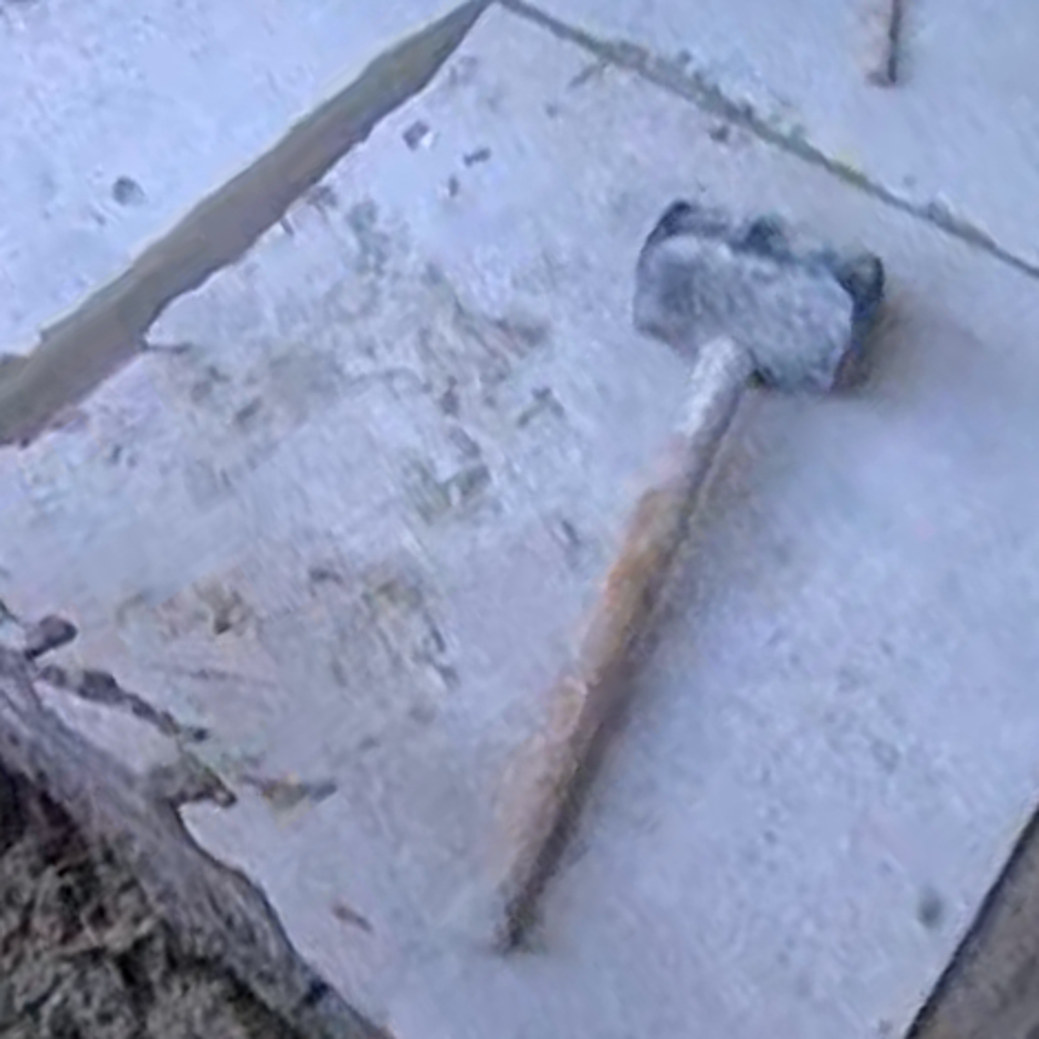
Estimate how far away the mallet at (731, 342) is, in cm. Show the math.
Edge pixels: (685, 199), (520, 945)
Physical size ≈ 26.5 cm
Size in the image = √((685 − 520)² + (945 − 199)²) = 764 px
Focal length ≈ 1480 px
Distance = focal length × physical size / size in the image = 1480 × 26.5 / 764 = 51.3 cm
